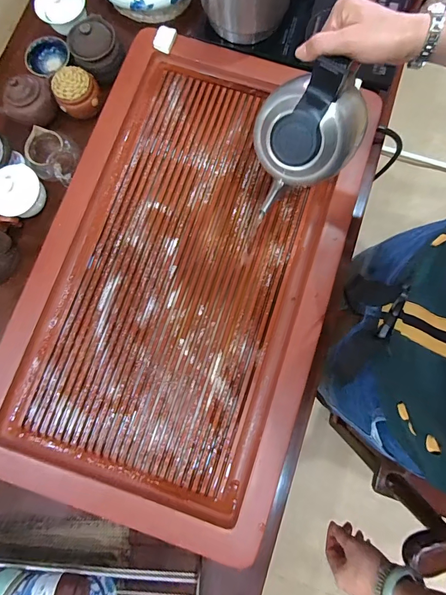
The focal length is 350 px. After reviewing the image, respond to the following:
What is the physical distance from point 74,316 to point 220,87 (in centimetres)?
47.4

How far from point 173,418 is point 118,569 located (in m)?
0.219

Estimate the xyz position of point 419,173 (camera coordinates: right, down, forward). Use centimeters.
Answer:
(79.9, -50.4, 133.1)

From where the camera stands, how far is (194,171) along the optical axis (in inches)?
23.11

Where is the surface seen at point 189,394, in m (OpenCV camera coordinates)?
(-0.052, 0.148, 0.564)

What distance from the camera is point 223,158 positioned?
58.6 cm

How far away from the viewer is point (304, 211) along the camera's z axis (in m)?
0.571

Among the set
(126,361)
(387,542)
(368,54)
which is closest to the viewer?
(368,54)

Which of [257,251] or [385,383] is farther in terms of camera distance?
[257,251]

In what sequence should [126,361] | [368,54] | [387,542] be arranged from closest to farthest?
[368,54] → [126,361] → [387,542]

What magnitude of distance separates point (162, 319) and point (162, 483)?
0.803 feet

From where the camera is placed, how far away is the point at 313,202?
1.865ft

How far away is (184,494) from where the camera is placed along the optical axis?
0.558 meters

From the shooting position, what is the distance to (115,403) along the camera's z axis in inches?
22.37

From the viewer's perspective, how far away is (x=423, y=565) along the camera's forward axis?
0.573 m

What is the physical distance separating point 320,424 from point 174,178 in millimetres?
1063

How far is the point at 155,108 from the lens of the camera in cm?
59.2

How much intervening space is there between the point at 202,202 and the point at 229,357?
262 mm

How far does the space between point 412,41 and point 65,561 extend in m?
0.823

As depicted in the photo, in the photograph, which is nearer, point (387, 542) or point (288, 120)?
point (288, 120)

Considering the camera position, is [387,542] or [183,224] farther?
[387,542]

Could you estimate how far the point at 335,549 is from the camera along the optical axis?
1.828ft

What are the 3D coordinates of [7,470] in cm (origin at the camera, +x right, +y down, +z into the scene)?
(-31.3, 24.7, 54.9)
